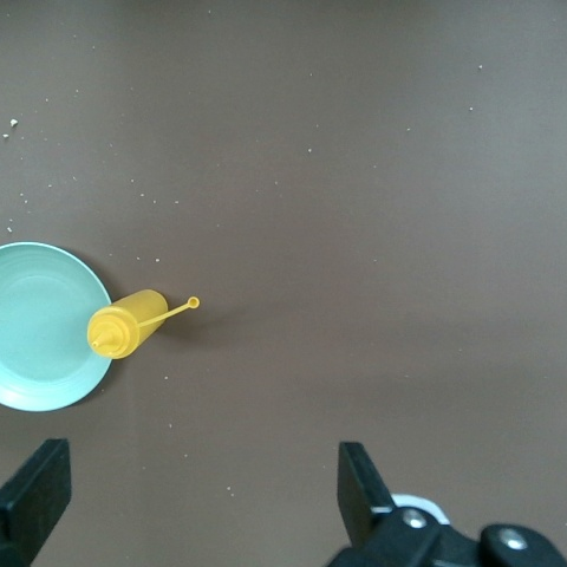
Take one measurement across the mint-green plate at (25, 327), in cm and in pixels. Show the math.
Physical span: about 19.7 cm
Opposite edges: (28, 242), (28, 410)
Span in pixels = 410 - 242 = 168 px
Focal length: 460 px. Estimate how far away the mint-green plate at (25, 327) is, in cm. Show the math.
Distance from the camera = focal length * physical span / span in pixels = 460 * 19.7 / 168 = 53.9 cm
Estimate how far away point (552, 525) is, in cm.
56.0
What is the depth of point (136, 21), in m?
0.509
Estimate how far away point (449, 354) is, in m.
0.540
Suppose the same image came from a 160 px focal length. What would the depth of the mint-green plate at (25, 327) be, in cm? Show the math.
Distance from the camera = focal length * physical span / span in pixels = 160 * 19.7 / 168 = 18.8 cm
